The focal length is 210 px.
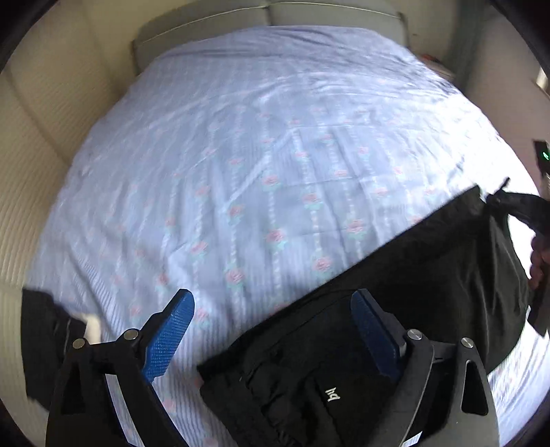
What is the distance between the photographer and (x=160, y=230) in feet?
0.866

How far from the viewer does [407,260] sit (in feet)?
0.676

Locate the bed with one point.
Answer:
(275, 154)

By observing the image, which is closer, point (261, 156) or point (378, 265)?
point (378, 265)

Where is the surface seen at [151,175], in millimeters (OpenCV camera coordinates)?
(-211, -102, 317)

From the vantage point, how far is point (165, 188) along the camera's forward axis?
29.7 cm

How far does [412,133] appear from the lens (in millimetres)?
304

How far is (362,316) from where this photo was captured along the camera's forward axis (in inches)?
3.57

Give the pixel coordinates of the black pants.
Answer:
(396, 310)

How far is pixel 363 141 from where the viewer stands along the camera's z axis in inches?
11.62

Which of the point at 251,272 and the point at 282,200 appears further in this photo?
the point at 282,200

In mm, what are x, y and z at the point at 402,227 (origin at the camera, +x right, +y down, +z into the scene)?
(161, -8, 227)

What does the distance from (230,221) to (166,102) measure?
47.0 cm

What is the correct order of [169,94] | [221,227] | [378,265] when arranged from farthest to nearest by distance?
[169,94] > [221,227] > [378,265]

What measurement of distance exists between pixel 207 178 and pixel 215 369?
24.9 centimetres

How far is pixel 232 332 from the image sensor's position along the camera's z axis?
199 mm

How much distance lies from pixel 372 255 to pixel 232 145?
0.858 feet

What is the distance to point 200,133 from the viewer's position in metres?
0.347

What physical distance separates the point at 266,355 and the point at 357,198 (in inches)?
8.21
